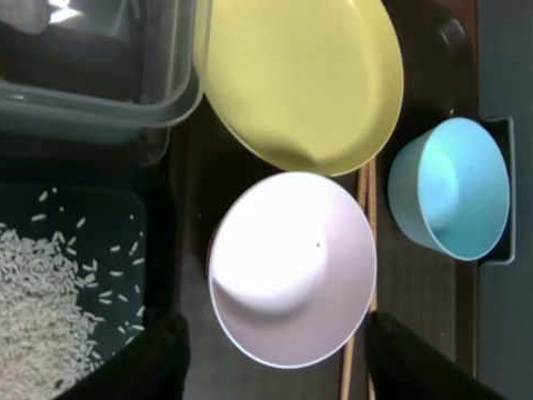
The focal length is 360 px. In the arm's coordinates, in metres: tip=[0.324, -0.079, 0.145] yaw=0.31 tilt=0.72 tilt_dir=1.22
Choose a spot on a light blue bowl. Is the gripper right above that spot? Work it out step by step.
Light blue bowl: pixel (448, 179)
Spot straight below the gripper: (170, 277)
Error right in the image ≈ 0.267 m
Error up in the image ≈ 0.079 m
Image right, in the arm's axes = (cos(yaw), sin(yaw)) = (cos(0.31), sin(0.31)) = (0.952, 0.305)
Image up, in the arm's axes = (-sin(yaw), cos(yaw)) = (-0.305, 0.952)
Move = error right × image right + error up × image up = 0.267 × (0.952, 0.305) + 0.079 × (-0.305, 0.952) = (0.230, 0.157) m
Target = tip + move = (0.324, -0.079) + (0.230, 0.157) = (0.554, 0.078) m
Distance to move = √(0.230² + 0.157²) = 0.278 m
Lined up (within 0.02 m)? 0.278 ≥ 0.02, so no
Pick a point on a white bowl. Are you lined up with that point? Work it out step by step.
White bowl: pixel (292, 248)
Spot straight below the gripper: (170, 277)
Error right in the image ≈ 0.097 m
Error up in the image ≈ 0.014 m
Image right, in the arm's axes = (cos(yaw), sin(yaw)) = (cos(0.31), sin(0.31)) = (0.952, 0.305)
Image up, in the arm's axes = (-sin(yaw), cos(yaw)) = (-0.305, 0.952)
Move = error right × image right + error up × image up = 0.097 × (0.952, 0.305) + 0.014 × (-0.305, 0.952) = (0.088, 0.043) m
Target = tip + move = (0.324, -0.079) + (0.088, 0.043) = (0.412, -0.036) m
Distance to move = √(0.088² + 0.043²) = 0.098 m
Lined up (within 0.02 m)? 0.098 ≥ 0.02, so no
